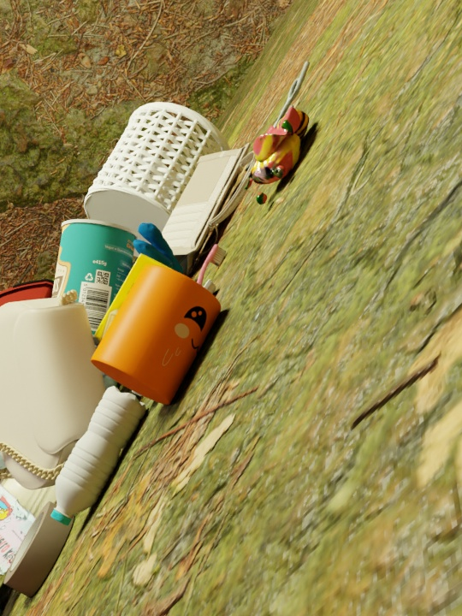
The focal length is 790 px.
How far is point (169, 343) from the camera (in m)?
0.755
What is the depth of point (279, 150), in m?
0.736
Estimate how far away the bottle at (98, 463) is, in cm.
75.2
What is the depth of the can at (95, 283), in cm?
100.6
